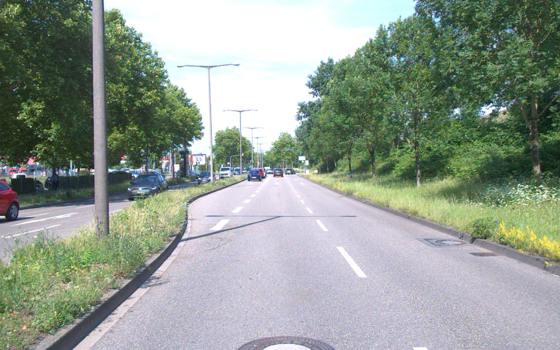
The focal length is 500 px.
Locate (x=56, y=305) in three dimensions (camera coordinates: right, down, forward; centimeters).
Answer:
(-197, 109, 448)

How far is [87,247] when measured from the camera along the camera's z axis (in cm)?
821

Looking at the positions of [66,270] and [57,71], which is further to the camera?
[57,71]

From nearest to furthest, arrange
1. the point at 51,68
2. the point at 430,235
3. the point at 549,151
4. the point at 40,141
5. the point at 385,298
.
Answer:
the point at 385,298
the point at 430,235
the point at 549,151
the point at 51,68
the point at 40,141

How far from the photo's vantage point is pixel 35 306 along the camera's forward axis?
4720 millimetres

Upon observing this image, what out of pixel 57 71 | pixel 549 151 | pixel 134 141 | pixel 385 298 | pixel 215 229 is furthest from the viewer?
pixel 134 141

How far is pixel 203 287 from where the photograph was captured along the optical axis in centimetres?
664

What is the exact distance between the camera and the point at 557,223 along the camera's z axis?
34.2 ft

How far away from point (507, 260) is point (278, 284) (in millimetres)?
4530

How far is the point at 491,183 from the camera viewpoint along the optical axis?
21520mm

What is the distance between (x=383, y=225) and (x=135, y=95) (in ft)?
99.7

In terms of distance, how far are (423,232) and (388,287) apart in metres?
6.70

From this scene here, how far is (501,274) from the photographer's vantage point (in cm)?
767

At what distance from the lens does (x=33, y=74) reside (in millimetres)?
25517

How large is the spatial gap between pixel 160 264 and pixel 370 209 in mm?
13926

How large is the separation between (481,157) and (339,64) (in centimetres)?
2041

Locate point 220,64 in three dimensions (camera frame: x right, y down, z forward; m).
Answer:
(-5.06, -8.88, 42.68)

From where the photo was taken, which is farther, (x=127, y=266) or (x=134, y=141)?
(x=134, y=141)

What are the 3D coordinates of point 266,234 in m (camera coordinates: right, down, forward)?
(-0.33, 1.39, 12.46)

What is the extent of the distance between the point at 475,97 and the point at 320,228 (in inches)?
263

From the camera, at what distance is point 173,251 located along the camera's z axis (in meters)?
9.57

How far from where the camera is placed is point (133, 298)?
608cm

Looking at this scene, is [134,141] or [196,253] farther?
[134,141]
